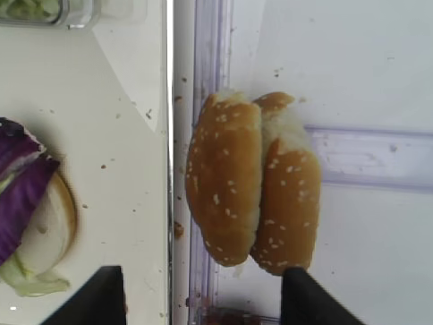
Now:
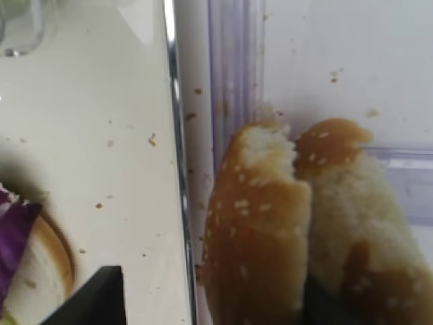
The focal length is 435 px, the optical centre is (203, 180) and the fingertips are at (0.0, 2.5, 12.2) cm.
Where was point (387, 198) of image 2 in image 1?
[296, 128]
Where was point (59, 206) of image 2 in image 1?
[72, 166]
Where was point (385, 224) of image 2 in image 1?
[291, 134]
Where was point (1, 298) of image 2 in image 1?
[22, 228]
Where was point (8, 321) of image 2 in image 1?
[17, 264]
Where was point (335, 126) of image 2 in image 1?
[272, 94]
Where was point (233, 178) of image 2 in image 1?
[212, 109]
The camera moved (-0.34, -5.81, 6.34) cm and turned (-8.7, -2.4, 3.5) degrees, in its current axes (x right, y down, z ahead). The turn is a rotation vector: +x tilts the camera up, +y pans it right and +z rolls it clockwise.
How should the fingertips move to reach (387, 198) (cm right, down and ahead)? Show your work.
Match in image 1: (296, 128)
Lens distortion: small
Corrected for the turn = (296, 128) rotated by (8.7, 2.4, -3.5) degrees = (313, 52)
Parallax in y = 52 - 198 = -146 px
Pixels from centre = 52 - 180 = -128 px
Depth = (focal length * move down - pixels from centre * move ahead) / parallax = (435 * (-5.81) - (-128) * 6.34) / (-146) = (-2527.35 - (-811.52)) / (-146) = -1715.83 / (-146) = 11.8 cm
Right of the camera = (x - centre x) * depth / focal length = (387 - 203) * 11.8 / 435 = 5.0 cm
Down from the camera = (y - centre y) * depth / focal length = (198 - 180) * 11.8 / 435 = 0.5 cm
Offset = (right, down, depth) - fingertips = (5.0, 0.5, 11.8) - (0.0, 2.5, 12.2) = (5.0, -2.0, -0.4) cm
Between the fingers? no
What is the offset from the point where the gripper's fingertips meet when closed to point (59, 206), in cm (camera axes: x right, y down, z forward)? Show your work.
Match in image 1: (72, 166)
Lens distortion: small
Corrected for the turn = (72, 166) rotated by (8.7, 2.4, -3.5) degrees = (87, 107)
Parallax in y = 107 - 206 = -99 px
Pixels from centre = 107 - 180 = -73 px
Depth = (focal length * move down - pixels from centre * move ahead) / parallax = (435 * (-5.81) - (-73) * 6.34) / (-99) = (-2527.35 - (-462.82)) / (-99) = -2064.53 / (-99) = 20.9 cm
Right of the camera = (x - centre x) * depth / focal length = (59 - 203) * 20.9 / 435 = -6.9 cm
Down from the camera = (y - centre y) * depth / focal length = (206 - 180) * 20.9 / 435 = 1.2 cm
Offset = (right, down, depth) - fingertips = (-6.9, 1.2, 20.9) - (0.0, 2.5, 12.2) = (-6.9, -1.3, 8.7) cm
Between the fingers? no
